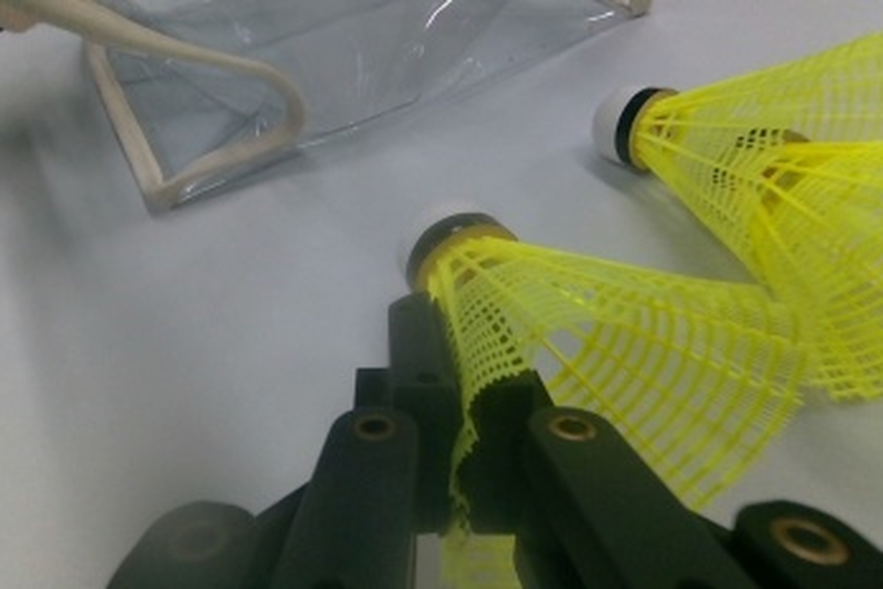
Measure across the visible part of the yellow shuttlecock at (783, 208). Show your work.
Real span ~ 8.1 cm
Edges: (753, 74), (823, 384)
Span in pixels = sqrt((823 - 753)**2 + (384 - 74)**2) = 318 px
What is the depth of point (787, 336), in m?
0.114
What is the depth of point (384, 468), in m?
0.063
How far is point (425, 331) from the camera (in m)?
0.093
